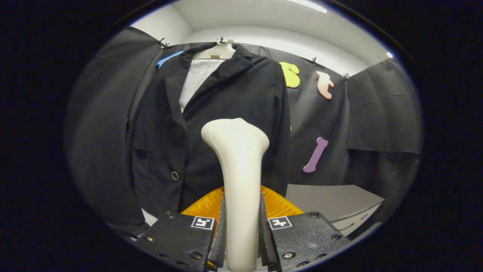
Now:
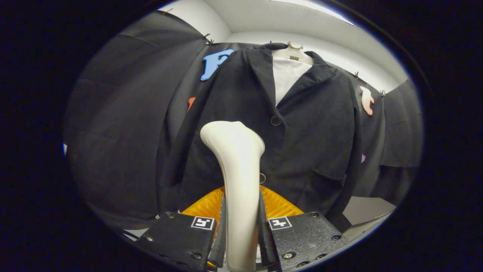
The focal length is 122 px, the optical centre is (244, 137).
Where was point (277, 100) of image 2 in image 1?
[182, 106]
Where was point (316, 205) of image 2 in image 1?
hidden
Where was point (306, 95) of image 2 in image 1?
[209, 95]
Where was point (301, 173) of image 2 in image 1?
[204, 171]
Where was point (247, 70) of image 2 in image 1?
[161, 82]
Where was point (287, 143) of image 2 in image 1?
[188, 145]
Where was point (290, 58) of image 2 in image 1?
[210, 58]
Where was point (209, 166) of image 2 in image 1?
[144, 168]
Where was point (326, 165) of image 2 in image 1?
hidden
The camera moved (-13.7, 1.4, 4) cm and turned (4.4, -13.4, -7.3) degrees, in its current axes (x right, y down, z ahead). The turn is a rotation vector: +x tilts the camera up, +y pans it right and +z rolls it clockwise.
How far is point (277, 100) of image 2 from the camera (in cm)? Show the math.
Match in image 1: (182, 106)
Lens distortion: too large to triangulate
Depth by eye ≈ 23.2 cm
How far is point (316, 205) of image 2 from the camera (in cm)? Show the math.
Match in image 1: hidden, so can't triangulate
Depth by eye ≈ 16.8 cm
